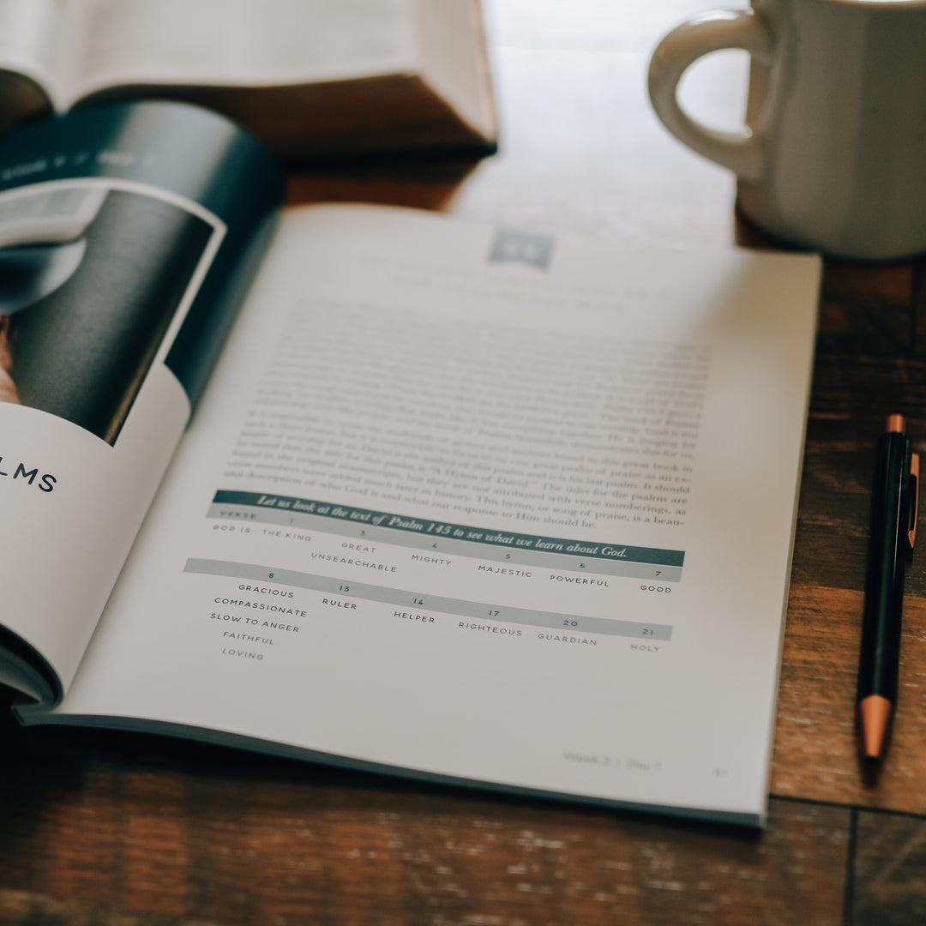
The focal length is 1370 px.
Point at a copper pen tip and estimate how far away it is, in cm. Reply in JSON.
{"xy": [874, 724], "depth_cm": 36.4}
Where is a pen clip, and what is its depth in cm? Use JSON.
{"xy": [915, 498], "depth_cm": 40.1}
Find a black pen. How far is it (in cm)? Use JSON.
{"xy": [886, 581], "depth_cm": 38.3}
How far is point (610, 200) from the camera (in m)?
0.486
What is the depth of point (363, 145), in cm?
50.2
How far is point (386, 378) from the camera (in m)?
0.436
